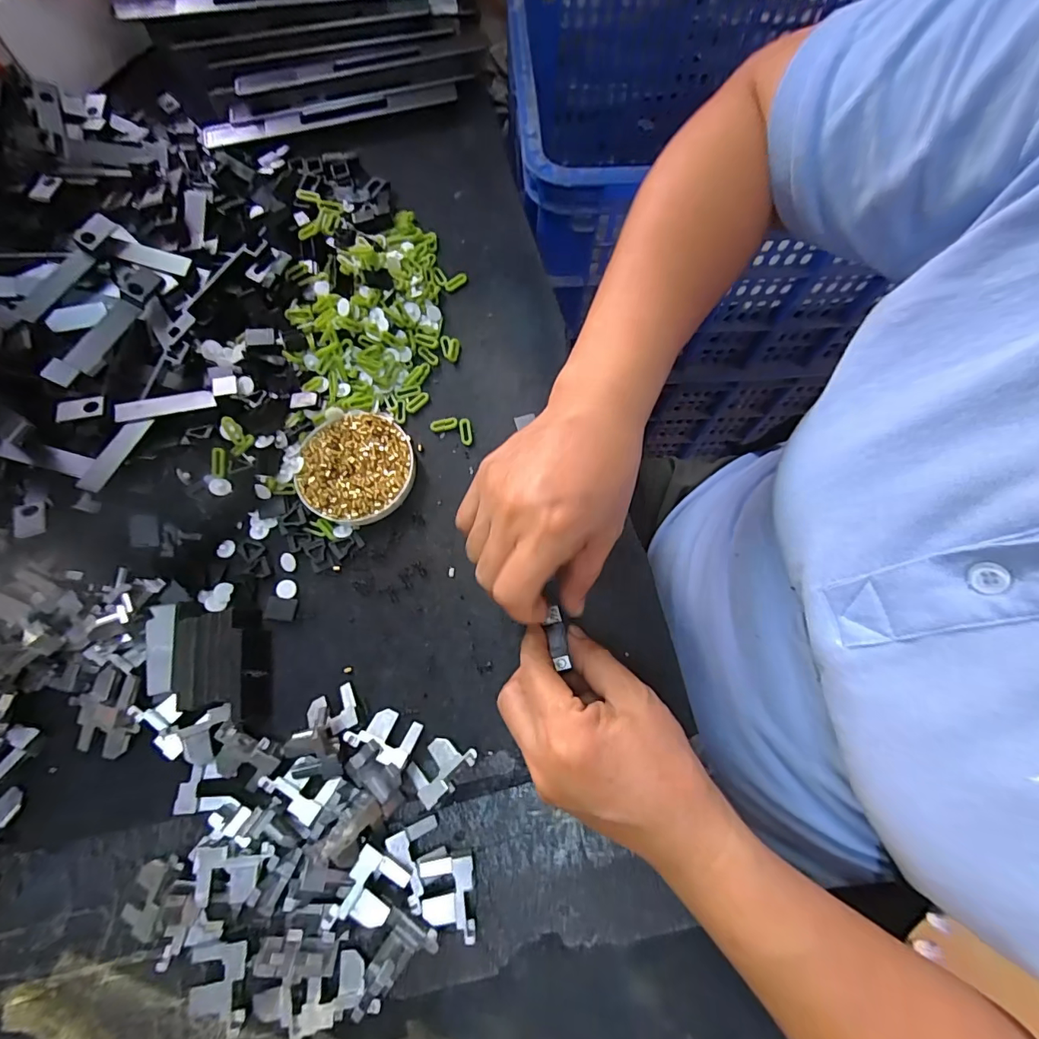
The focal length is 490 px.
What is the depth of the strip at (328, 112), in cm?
43.3
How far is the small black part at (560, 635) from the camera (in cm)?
26.8
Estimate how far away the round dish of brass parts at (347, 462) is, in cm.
32.2
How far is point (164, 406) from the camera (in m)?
0.307
